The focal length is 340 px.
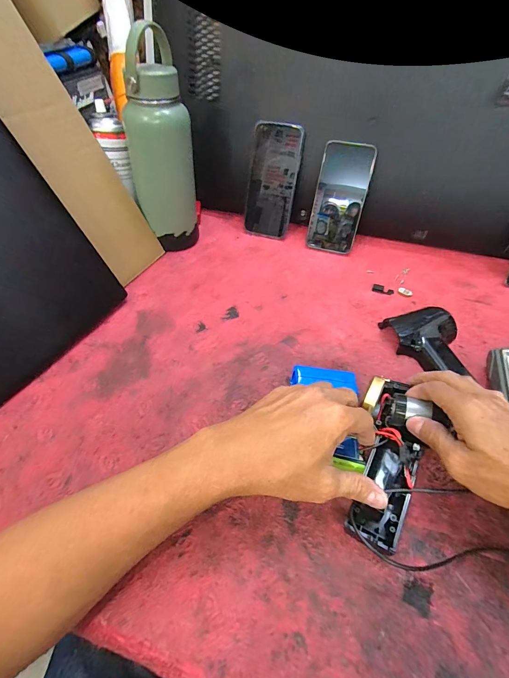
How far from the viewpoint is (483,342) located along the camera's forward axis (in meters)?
0.429

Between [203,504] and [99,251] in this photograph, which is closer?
[203,504]

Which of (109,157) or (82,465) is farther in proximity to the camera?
(109,157)

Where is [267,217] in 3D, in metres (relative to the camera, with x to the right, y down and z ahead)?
(0.023, -0.210, 0.590)

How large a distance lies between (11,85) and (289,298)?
0.394 m

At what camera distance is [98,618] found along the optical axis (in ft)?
0.777

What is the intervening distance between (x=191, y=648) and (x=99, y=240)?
433mm

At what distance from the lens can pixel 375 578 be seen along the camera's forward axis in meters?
0.256

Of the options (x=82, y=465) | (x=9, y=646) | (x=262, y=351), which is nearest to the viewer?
(x=9, y=646)

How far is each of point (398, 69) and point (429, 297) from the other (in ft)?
1.021

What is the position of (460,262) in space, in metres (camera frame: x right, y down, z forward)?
(0.333, -0.124, 0.553)

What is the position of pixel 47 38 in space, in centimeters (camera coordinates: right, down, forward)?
(-26.7, -38.7, 44.0)

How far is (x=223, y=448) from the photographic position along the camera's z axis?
234 mm

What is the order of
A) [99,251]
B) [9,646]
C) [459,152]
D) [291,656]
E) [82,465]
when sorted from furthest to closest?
[459,152], [99,251], [82,465], [291,656], [9,646]

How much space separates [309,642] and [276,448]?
0.424 ft

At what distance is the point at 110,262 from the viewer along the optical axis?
1.519 feet

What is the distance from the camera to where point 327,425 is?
9.59 inches

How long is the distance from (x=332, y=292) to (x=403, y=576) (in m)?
0.339

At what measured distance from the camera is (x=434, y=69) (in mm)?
450

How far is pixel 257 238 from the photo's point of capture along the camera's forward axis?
23.33 inches

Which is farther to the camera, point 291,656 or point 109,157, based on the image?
point 109,157

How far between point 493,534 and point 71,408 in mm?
392

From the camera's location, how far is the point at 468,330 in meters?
0.446
